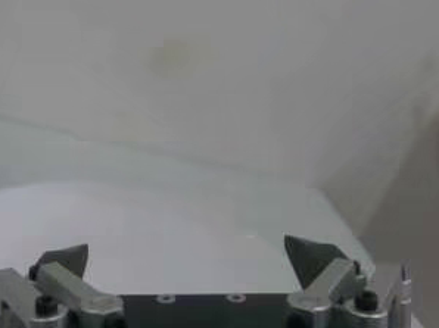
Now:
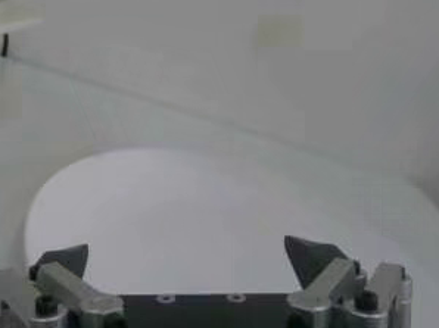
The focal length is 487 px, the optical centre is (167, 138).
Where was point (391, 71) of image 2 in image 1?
[282, 86]
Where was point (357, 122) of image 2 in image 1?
[257, 136]
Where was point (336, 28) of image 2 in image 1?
[228, 50]
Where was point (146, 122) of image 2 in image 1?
[52, 153]
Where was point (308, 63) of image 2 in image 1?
[206, 84]
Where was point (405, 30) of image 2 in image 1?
[290, 47]
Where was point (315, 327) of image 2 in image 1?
on the gripper
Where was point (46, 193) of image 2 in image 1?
out of view
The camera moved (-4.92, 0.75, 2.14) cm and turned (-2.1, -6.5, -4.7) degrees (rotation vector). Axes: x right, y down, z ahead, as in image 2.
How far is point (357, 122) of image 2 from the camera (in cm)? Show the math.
In image 1: (257, 136)
Lens distortion: small
With the camera's turn undone = (257, 136) rotated by (2.1, 6.5, 4.7) degrees = (316, 128)
Disparity in x = 316 - 357 = -41 px
Pixels from centre = 316 - 167 = 149 px
Depth = (focal length · move right - pixels from centre · move ahead) / disparity = (487 · (-4.92) - 149 · 2.14) / (-41) = (-2396.04 - 318.86) / (-41) = -2714.9 / (-41) = 66.2 cm
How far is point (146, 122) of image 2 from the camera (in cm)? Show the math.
In image 1: (52, 153)
Lens distortion: small
With the camera's turn undone = (52, 153) rotated by (2.1, 6.5, 4.7) degrees = (109, 128)
Disparity in x = 109 - 146 = -37 px
Pixels from centre = 109 - 167 = -58 px
Depth = (focal length · move right - pixels from centre · move ahead) / disparity = (487 · (-4.92) - (-58) · 2.14) / (-37) = (-2396.04 - (-124.12)) / (-37) = -2271.92 / (-37) = 61.4 cm
